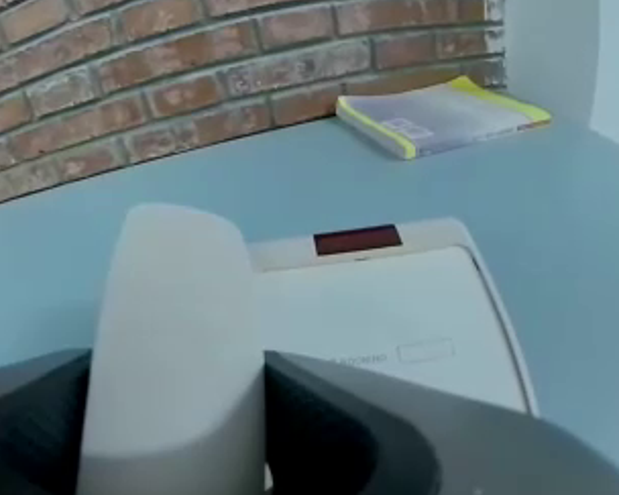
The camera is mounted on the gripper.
Q1. Could you estimate how far pixel <220, 141> is from the camera?
A1. 0.452 metres

Q2. Compute the depth of pixel <92, 251> in camera coordinates.
A2. 0.268 metres

Q3. Pixel <220, 31> farther than pixel <314, 369> by?
A3. 0.267 metres

Q4. What distance separates pixel <310, 139> from the camera?
A4. 0.430 metres

Q5. Camera-to-pixel <80, 70> range?
A5. 0.303 metres

Q6. If I drew a straight line from pixel <92, 251> to pixel <220, 141>, how long would it be?
A6. 0.271 metres

